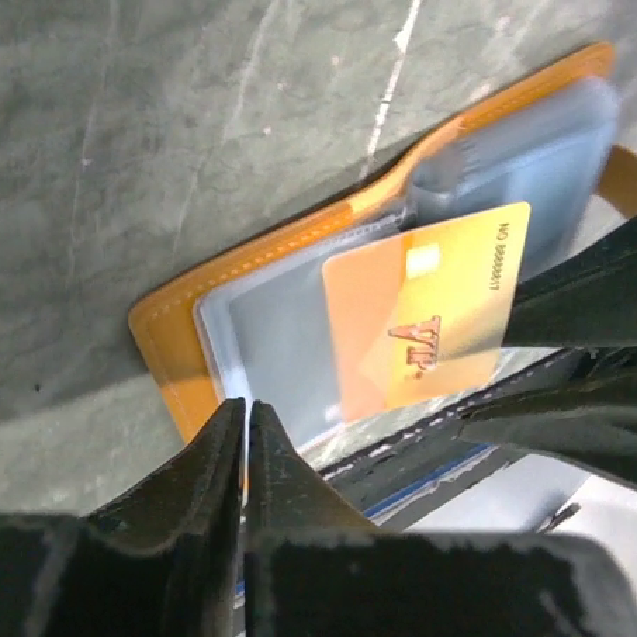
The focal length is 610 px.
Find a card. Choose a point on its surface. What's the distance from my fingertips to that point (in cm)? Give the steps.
Where the fingertips would meet: at (247, 412), depth ≈ 14.9 cm
Card: at (421, 287), depth ≈ 16.6 cm
Forward = object depth − fingertip depth = 16.6 − 14.9 = 1.7 cm
Right of the fingertips ≈ 4.7 cm
Down from the fingertips ≈ -3.2 cm
Distance = √(forward² + right² + down²) = √(1.7² + 4.7² + (-3.2)²) = 5.9 cm
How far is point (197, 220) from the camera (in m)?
0.129
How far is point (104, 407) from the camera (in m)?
0.150
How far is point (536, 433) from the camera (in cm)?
16.9
